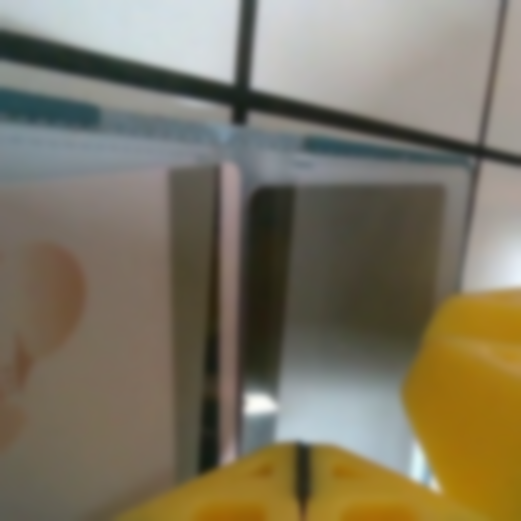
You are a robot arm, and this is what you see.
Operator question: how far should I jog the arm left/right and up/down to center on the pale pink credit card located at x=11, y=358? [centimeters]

Left: 3.9 centimeters; up: 3.3 centimeters.

